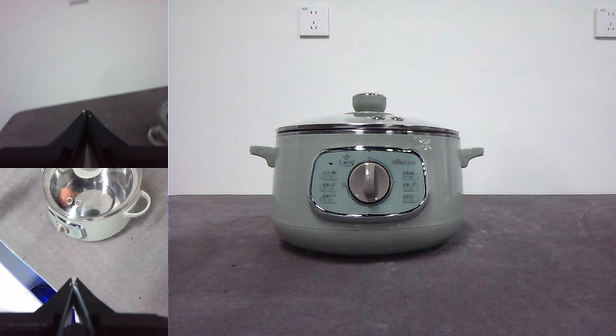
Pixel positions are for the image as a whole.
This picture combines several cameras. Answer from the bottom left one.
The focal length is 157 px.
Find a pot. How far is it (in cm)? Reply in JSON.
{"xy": [99, 225], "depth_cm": 36.7}
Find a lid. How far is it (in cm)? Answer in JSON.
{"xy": [99, 189], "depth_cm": 48.9}
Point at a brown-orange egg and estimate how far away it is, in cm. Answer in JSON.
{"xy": [65, 194], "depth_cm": 43.3}
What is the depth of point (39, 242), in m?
0.501
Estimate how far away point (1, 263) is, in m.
0.492
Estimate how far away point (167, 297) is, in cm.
39.3
